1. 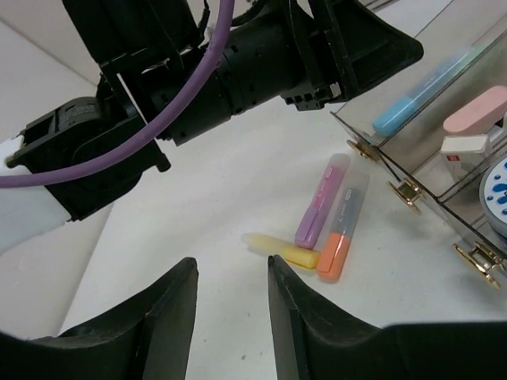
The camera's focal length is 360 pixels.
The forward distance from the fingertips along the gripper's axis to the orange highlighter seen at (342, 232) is 13 cm.
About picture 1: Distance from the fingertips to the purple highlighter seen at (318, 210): 25 cm.
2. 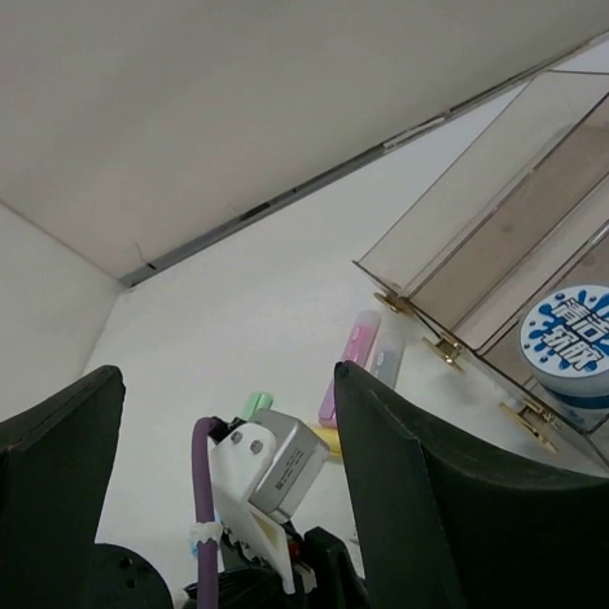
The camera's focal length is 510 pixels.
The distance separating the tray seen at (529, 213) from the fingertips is 34 cm.
